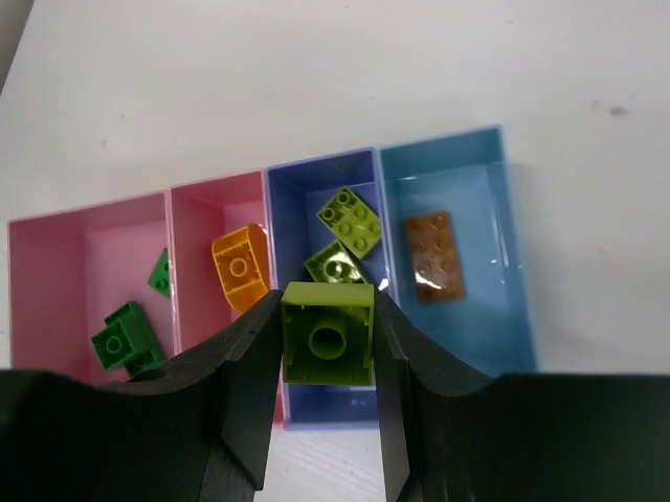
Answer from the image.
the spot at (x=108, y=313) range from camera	0.37 metres
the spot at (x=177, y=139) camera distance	0.37 metres
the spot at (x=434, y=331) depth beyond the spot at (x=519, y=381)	0.26 metres
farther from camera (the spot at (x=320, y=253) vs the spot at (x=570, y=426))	the spot at (x=320, y=253)
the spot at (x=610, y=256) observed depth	0.28 metres
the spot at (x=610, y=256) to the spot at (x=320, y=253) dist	0.20 metres
